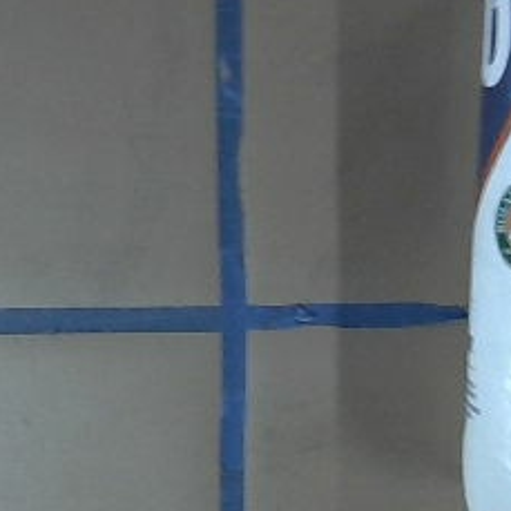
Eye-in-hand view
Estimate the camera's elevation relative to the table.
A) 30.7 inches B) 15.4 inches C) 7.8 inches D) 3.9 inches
B
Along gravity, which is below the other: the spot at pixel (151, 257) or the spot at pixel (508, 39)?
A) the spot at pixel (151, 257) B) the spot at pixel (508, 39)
A
